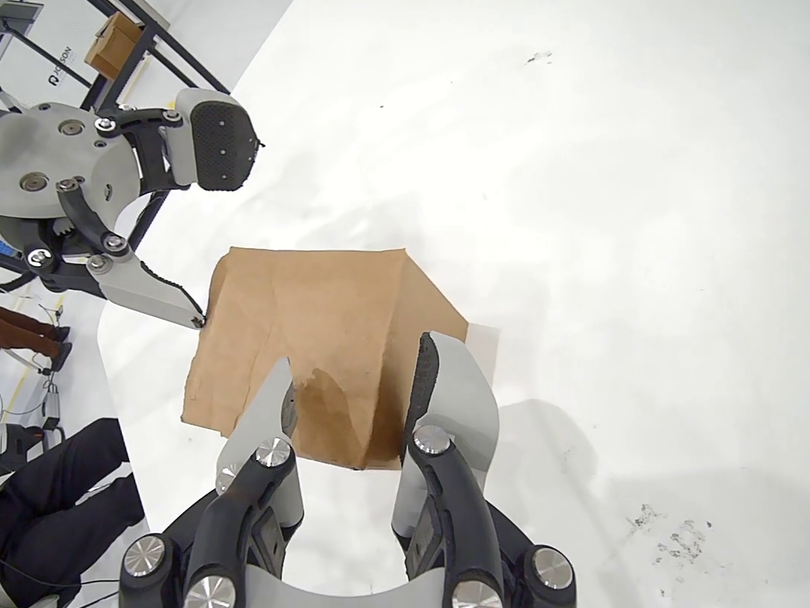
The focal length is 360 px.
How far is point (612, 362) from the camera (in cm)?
15.1
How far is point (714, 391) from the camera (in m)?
0.128
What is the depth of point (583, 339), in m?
0.160
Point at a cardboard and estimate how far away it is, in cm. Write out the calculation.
Location: (348, 318)
Edge pixels: (302, 455), (352, 251)
Size in the image = sqrt((352 - 302)**2 + (455 - 251)**2) = 210 px
Real size ~ 7.6 cm
Depth = focal length * real size / size in the image = 360 * 7.6 / 210 = 13.0 cm
